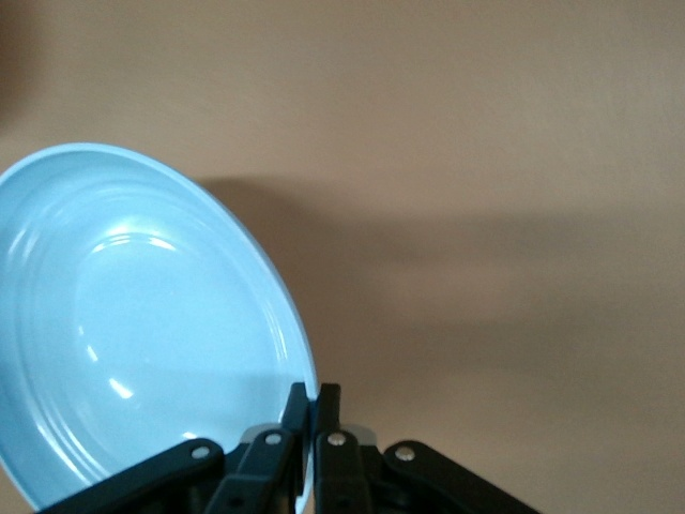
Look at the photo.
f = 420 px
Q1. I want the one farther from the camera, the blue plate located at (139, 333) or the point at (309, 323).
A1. The point at (309, 323) is the more distant one.

